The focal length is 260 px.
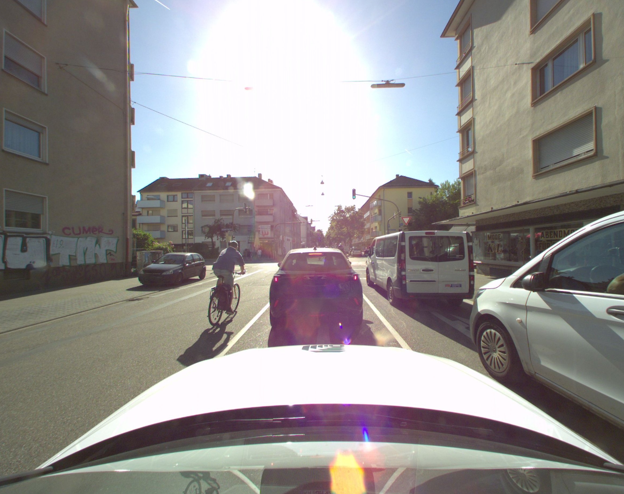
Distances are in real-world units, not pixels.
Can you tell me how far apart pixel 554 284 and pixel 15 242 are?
14.7 meters

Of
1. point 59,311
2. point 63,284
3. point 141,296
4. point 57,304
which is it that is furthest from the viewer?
point 63,284

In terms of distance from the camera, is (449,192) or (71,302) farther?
(449,192)

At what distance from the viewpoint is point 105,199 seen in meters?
13.5

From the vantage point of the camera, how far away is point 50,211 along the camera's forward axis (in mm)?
10799

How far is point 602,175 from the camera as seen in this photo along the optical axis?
731cm

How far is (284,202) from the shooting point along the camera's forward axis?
156ft

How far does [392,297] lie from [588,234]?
188 inches

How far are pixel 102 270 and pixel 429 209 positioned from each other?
38672mm

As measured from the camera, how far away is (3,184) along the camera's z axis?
9265 millimetres

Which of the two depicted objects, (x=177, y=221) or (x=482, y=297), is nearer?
(x=482, y=297)

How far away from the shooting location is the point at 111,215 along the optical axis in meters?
13.8

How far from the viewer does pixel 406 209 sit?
4622 centimetres

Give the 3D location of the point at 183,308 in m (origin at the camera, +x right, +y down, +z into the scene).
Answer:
(-3.44, 1.62, 7.09)

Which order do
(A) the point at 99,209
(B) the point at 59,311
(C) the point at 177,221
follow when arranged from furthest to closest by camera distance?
(C) the point at 177,221 → (A) the point at 99,209 → (B) the point at 59,311

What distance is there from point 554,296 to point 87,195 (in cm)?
1648

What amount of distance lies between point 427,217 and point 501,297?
4068 centimetres

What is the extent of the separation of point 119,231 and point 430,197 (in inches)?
1793

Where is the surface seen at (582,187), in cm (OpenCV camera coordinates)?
(738, -159, 682)

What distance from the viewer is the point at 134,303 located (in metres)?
8.11

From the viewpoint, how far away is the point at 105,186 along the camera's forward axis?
44.3 feet

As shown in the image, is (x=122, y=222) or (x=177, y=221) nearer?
(x=122, y=222)

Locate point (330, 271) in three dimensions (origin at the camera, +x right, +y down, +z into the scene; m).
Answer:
(0.34, 0.44, 4.69)
